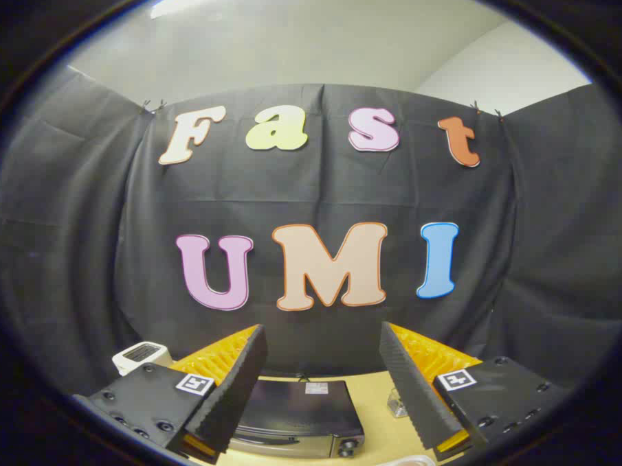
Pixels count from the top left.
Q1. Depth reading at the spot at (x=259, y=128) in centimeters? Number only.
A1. 73.8

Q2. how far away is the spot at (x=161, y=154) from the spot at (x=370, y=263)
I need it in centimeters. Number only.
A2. 95.8

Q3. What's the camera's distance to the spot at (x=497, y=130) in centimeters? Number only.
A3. 71.9

